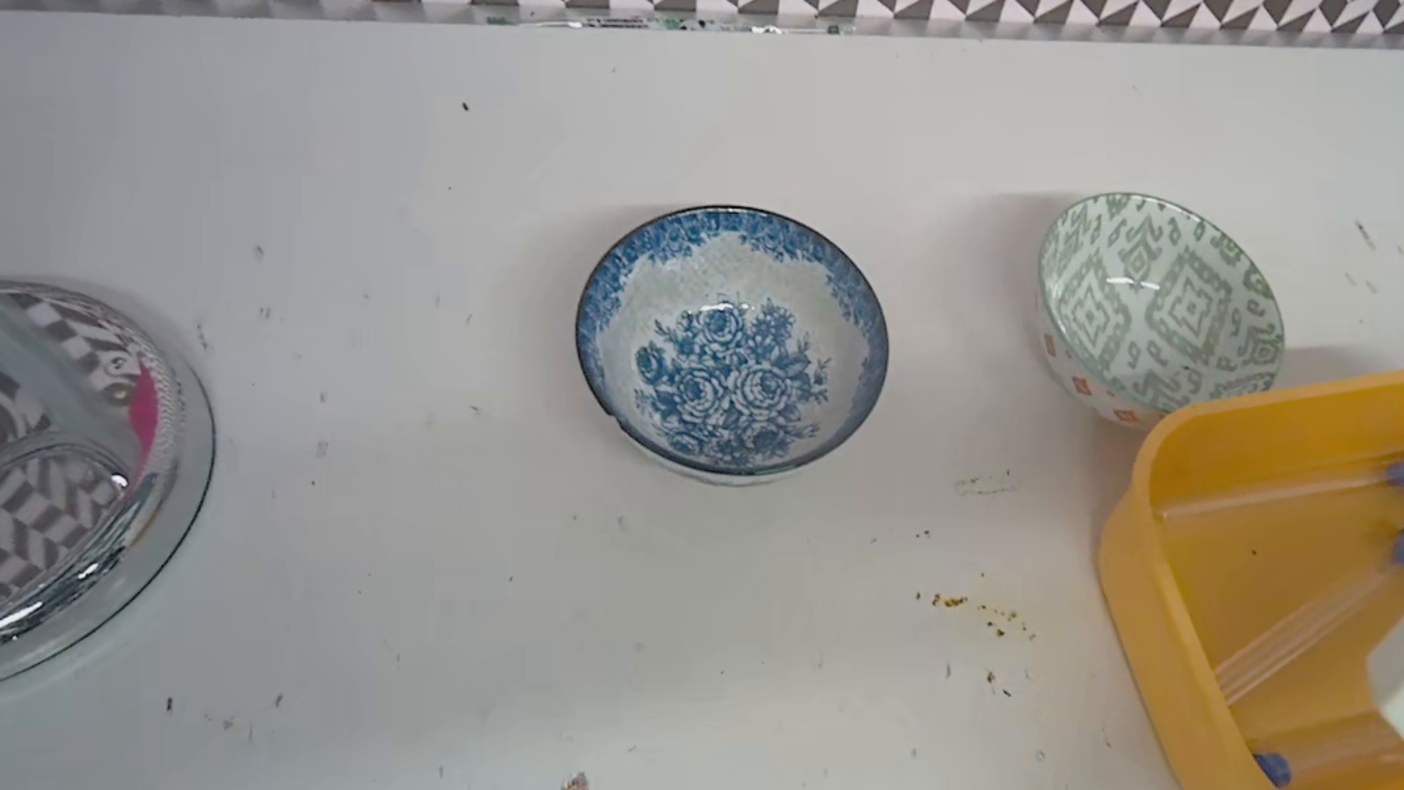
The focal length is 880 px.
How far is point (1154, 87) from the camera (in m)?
0.573
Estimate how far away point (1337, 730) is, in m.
0.371
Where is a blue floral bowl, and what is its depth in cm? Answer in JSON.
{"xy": [731, 319], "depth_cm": 39.0}
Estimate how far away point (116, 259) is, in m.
0.373
